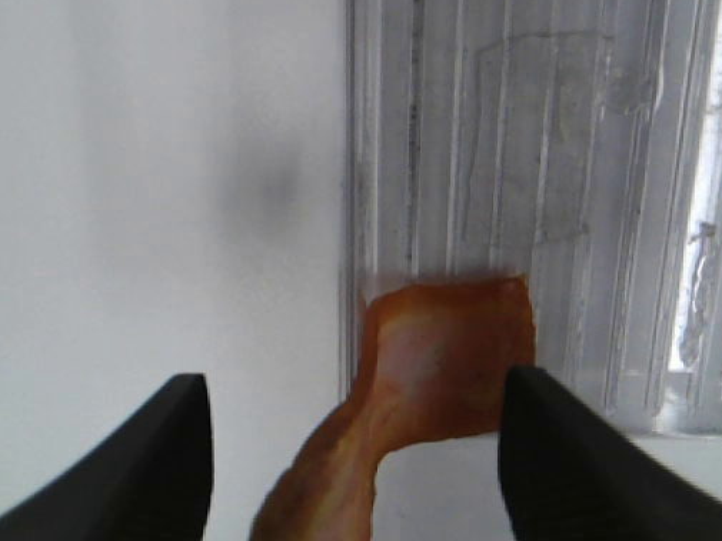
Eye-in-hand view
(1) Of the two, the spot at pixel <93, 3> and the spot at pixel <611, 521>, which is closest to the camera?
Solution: The spot at pixel <611, 521> is closer to the camera.
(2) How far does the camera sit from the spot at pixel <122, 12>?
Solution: Around 0.162 metres.
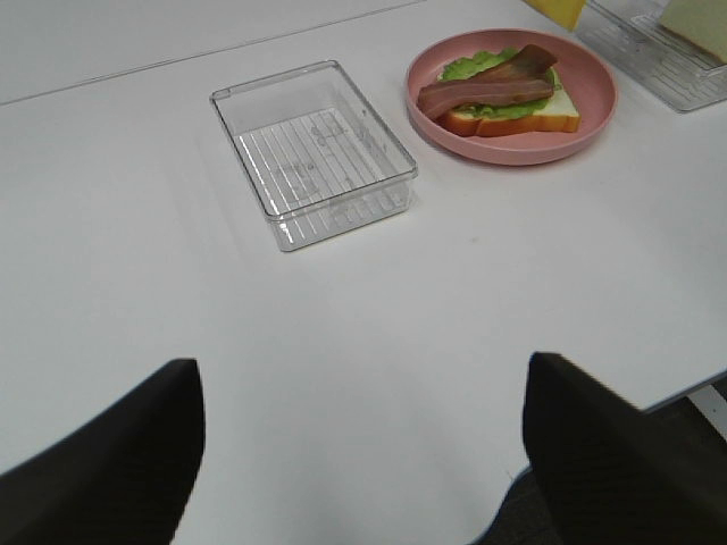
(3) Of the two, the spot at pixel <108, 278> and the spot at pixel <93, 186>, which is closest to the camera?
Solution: The spot at pixel <108, 278> is closer to the camera.
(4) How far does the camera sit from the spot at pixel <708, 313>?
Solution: Around 0.421 metres.
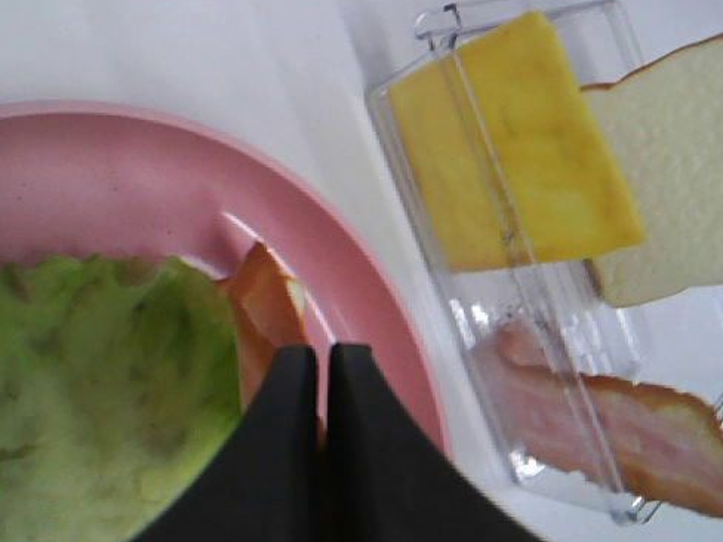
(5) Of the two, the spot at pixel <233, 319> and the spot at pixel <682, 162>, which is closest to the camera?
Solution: The spot at pixel <233, 319> is closer to the camera.
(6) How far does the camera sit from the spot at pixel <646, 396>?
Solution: Around 0.246 metres.
